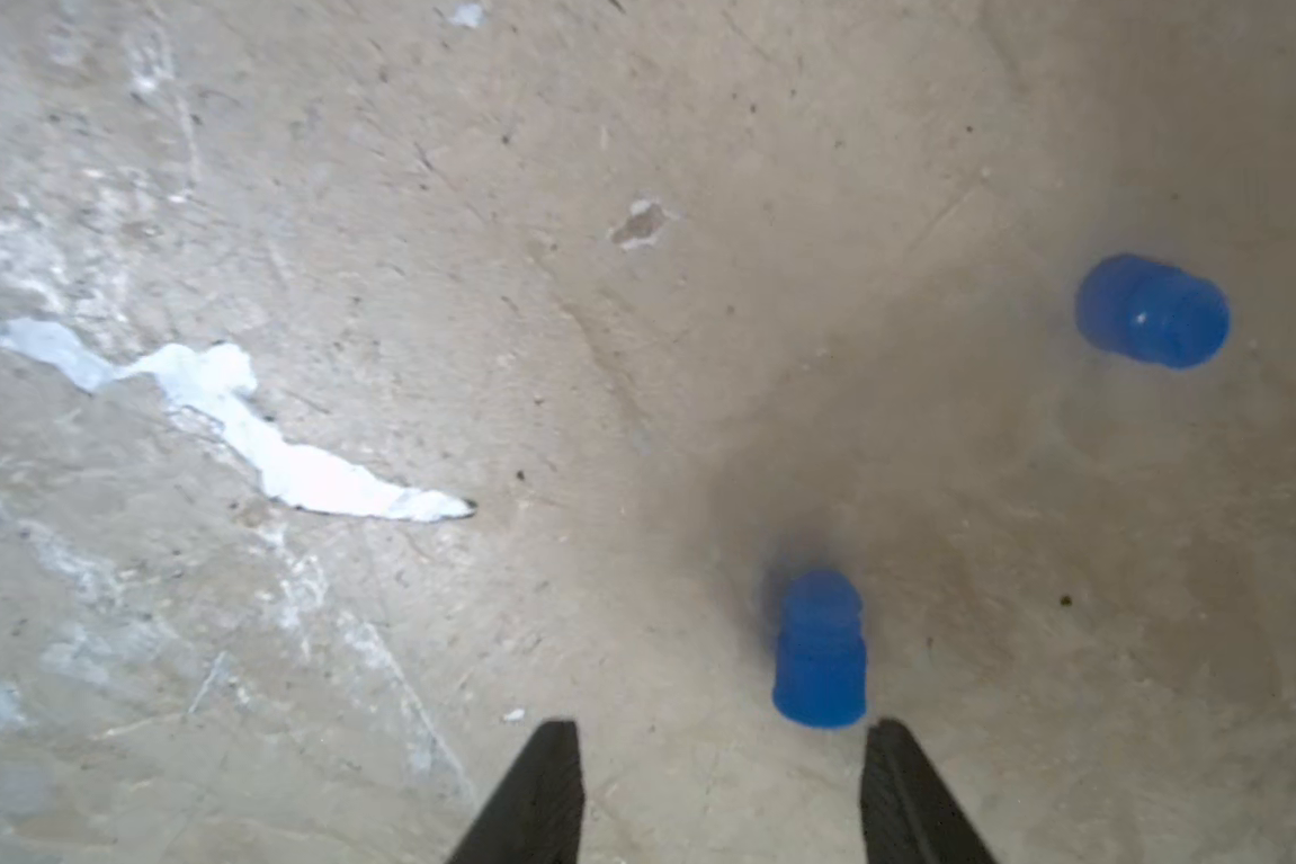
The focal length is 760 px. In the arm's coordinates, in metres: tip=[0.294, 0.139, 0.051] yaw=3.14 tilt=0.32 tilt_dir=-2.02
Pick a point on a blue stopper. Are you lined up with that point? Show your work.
Blue stopper: at (824, 641)
Spot straight below the gripper: (690, 599)
Gap right in the picture ~ 0.021 m
Gap up in the picture ~ -0.002 m
Picture right, in the arm's axes = (cos(yaw), sin(yaw)) = (cos(3.14), sin(3.14)) = (-1.000, 0.002)
Picture up, in the arm's axes = (-sin(yaw), cos(yaw)) = (-0.002, -1.000)
Move = gap right * picture right + gap up * picture up = 0.021 * (-1.000, 0.002) + (-0.002) * (-0.002, -1.000) = (-0.021, 0.002) m
New position = tip + move = (0.294, 0.139) + (-0.021, 0.002) = (0.273, 0.141) m
Length of the move = sqrt((-0.021)**2 + 0.002**2) = 0.021 m
Lined up (within 0.02 m)? 0.021 >= 0.02, so no
